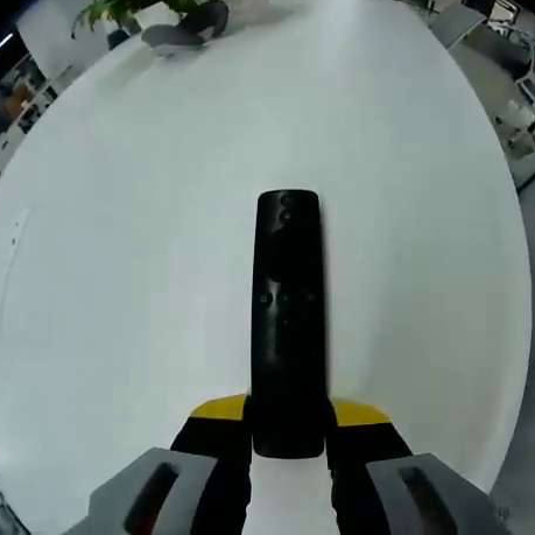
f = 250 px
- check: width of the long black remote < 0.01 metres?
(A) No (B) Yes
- A
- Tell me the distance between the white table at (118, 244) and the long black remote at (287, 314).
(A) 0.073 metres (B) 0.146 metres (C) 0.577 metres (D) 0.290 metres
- B
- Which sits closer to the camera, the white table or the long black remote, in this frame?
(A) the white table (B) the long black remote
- B
